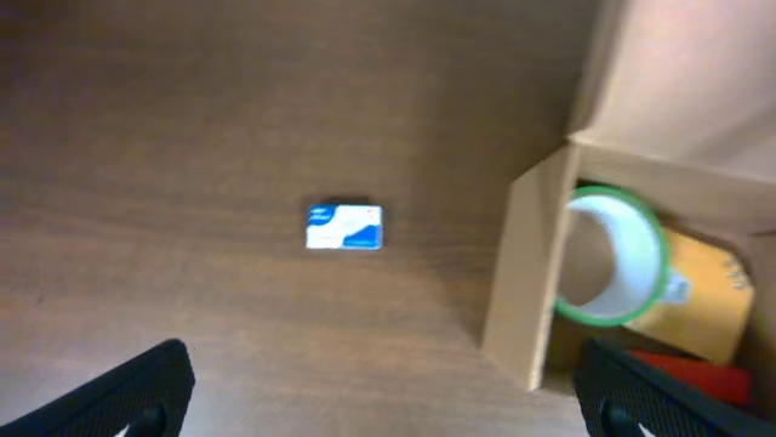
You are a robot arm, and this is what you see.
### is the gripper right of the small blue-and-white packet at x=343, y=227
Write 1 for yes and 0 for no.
1

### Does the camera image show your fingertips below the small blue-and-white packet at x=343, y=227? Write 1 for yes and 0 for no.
1.

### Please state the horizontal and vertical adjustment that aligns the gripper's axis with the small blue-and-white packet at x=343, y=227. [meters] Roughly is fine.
Left: 0.03 m, then down: 0.06 m.

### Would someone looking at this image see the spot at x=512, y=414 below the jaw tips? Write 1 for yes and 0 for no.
1.

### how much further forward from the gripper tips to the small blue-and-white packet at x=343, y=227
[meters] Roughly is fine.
0.19 m.

